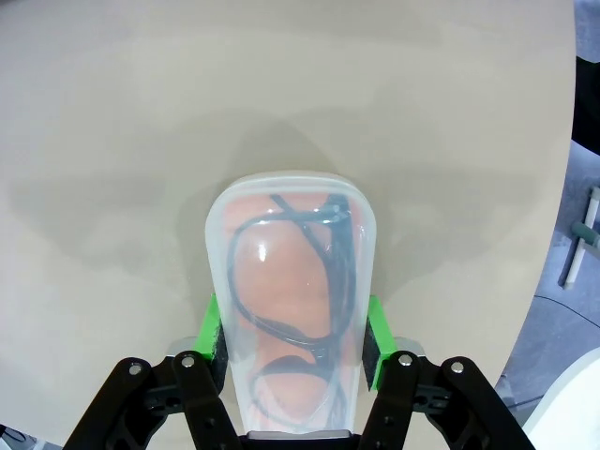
(1) Could you figure out which of point (574, 84) and point (474, 390) is farther away? Tell me briefly.
Solution: Point (574, 84), by depth.
(2) Could you figure out which of point (106, 299) and point (250, 143) is farther away? Tell me briefly.
Solution: Point (106, 299), by depth.
(3) Distance of point (112, 272) from the lens (m)? Tell me briefly.
Solution: Looks like 0.151 m.
(4) Let me know the depth of point (332, 169). Report lengths in m. Tell me briefly.
Solution: About 0.136 m from the camera.
(5) please estimate depth for point (75, 228)
Report lengths in m. Tell me briefly.
Solution: Approximately 0.140 m.
(6) I'd like to know the distance between point (332, 169) and point (112, 272). Report lengths in m. Answer in a sentence.
Solution: The distance is about 0.117 m.
